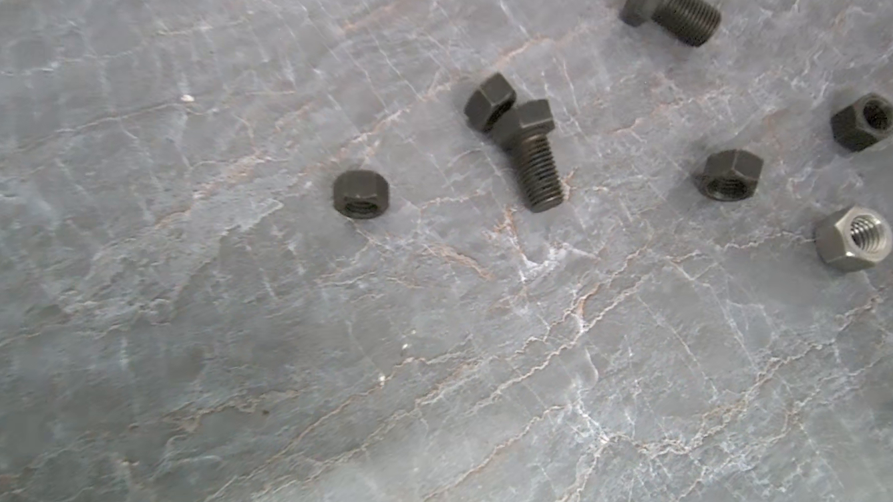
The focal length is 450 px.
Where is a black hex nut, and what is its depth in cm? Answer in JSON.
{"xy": [360, 190], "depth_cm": 17.6}
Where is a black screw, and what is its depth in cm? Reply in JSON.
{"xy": [658, 1], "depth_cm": 20.3}
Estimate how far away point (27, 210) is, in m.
0.188
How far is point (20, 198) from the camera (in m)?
0.189
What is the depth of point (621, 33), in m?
0.220
